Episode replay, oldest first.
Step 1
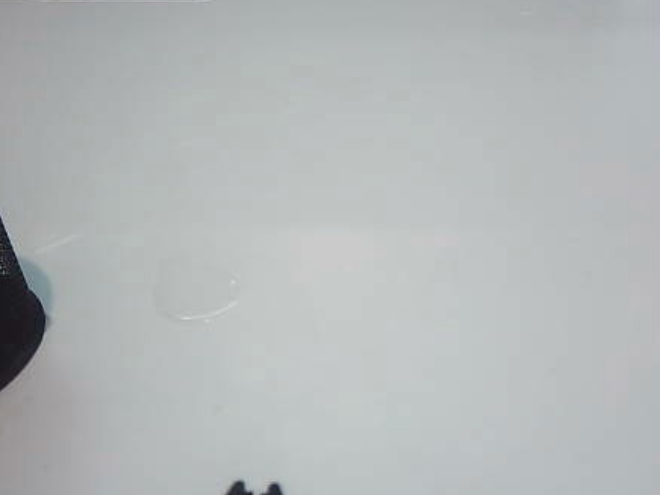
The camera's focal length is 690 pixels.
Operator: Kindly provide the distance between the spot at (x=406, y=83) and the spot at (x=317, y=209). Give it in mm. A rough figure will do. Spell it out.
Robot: One hundred fifty-seven millimetres.
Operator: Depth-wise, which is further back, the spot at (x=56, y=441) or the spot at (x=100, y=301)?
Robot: The spot at (x=100, y=301).
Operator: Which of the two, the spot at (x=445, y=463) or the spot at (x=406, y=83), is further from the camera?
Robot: The spot at (x=406, y=83).
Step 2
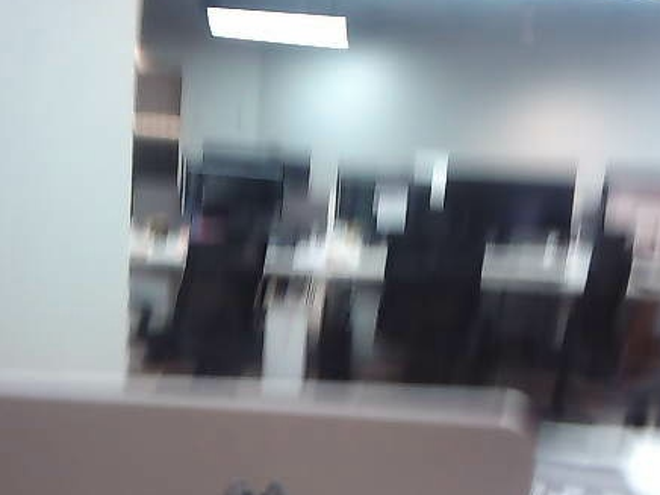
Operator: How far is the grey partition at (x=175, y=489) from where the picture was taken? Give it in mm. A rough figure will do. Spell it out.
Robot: Seven hundred twenty-three millimetres.
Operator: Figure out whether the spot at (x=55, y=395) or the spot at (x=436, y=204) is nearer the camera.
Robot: The spot at (x=55, y=395).
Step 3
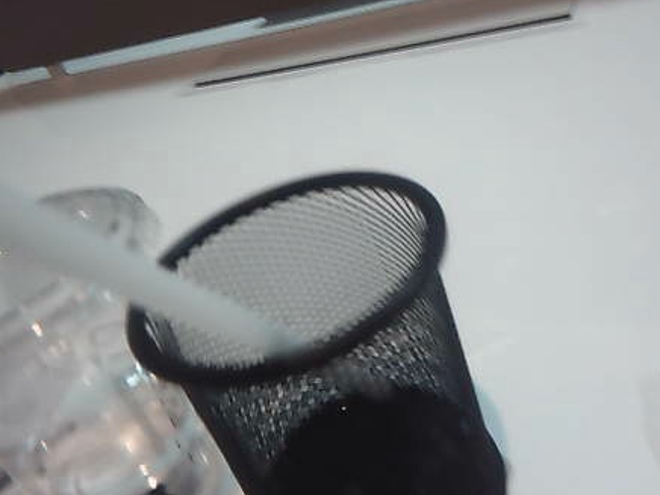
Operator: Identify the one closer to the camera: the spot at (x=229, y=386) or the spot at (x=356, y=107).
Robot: The spot at (x=229, y=386).
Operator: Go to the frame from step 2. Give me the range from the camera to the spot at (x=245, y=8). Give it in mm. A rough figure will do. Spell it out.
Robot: Four thousand eight hundred seventy-six millimetres.
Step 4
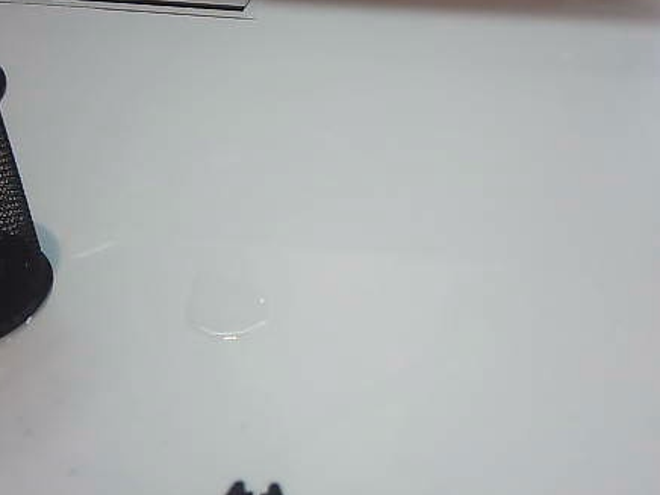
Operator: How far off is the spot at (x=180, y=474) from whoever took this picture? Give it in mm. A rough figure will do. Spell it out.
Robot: Two hundred forty millimetres.
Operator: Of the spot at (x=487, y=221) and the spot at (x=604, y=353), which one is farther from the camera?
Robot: The spot at (x=487, y=221).
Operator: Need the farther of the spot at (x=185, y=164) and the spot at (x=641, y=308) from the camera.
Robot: The spot at (x=185, y=164).
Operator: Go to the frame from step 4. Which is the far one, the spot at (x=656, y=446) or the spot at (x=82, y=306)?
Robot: The spot at (x=82, y=306).
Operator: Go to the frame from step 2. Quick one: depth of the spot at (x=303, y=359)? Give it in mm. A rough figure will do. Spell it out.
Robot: Three thousand five hundred sixty millimetres.
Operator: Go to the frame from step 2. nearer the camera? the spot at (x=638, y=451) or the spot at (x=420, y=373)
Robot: The spot at (x=638, y=451).
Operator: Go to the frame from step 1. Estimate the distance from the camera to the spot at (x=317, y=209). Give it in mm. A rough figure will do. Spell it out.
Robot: Three hundred fifty-one millimetres.
